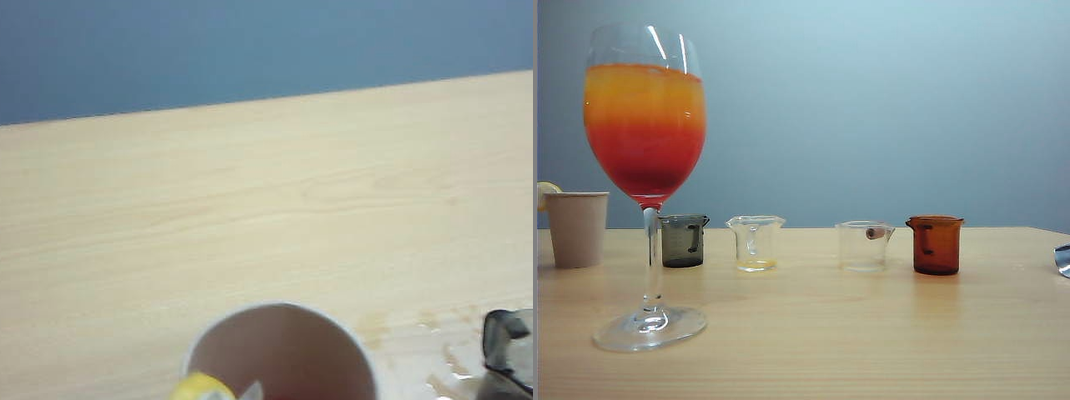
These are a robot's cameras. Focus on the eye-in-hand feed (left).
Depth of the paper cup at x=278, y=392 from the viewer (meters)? Approximately 0.247m
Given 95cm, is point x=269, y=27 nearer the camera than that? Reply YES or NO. NO
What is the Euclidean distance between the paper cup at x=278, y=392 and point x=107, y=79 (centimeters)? Approximately 129.1cm
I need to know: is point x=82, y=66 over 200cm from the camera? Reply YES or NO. NO
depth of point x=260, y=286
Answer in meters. Approximately 0.363m
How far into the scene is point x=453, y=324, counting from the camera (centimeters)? Approximately 33.8cm
